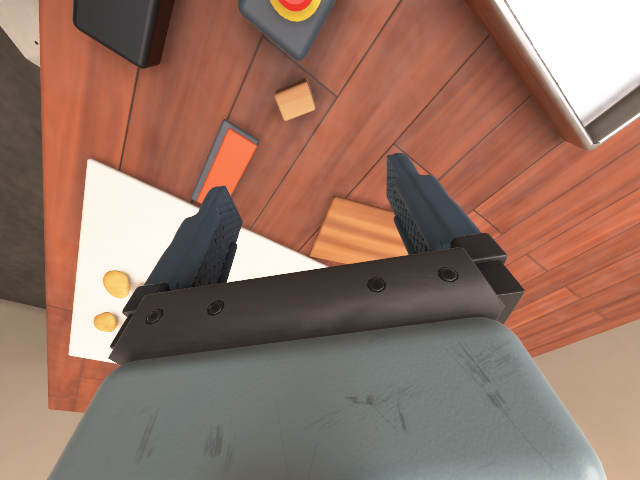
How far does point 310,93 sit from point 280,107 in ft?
0.121

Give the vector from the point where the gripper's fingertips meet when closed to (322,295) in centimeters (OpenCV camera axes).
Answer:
(0.8, 4.5, -8.8)

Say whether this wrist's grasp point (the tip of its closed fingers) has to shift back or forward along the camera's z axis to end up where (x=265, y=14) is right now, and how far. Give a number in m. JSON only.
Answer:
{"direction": "forward", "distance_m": 0.064}

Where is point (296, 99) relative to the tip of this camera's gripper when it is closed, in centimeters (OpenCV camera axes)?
(-1.9, -12.7, 12.1)

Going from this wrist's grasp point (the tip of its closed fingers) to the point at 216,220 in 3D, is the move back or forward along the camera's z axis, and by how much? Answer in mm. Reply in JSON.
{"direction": "back", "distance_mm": 29}

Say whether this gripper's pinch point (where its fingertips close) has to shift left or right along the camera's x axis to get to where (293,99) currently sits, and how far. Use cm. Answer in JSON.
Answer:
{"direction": "left", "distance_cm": 2.3}

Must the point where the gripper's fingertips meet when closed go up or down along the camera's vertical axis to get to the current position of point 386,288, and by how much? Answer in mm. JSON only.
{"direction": "down", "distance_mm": 42}

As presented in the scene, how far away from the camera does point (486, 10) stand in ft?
0.754

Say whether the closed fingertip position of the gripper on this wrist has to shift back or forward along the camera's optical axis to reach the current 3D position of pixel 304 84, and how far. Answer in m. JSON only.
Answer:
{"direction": "forward", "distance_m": 0.113}

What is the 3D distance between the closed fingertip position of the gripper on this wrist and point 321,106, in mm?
206

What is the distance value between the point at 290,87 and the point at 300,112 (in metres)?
0.026

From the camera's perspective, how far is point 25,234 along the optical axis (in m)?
1.398

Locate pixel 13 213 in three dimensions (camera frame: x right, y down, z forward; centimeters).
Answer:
(-164.1, -14.2, 130.3)

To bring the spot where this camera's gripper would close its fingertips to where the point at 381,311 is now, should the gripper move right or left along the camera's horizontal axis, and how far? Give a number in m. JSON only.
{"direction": "right", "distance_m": 0.021}

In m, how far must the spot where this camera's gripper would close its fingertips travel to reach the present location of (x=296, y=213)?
0.263

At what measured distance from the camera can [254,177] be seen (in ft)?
1.195

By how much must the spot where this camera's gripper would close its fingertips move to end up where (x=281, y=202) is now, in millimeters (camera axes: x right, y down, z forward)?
(-56, -31, 245)

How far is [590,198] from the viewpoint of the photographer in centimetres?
41.7

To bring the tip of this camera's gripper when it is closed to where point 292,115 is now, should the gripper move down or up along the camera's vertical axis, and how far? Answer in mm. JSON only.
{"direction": "up", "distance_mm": 114}
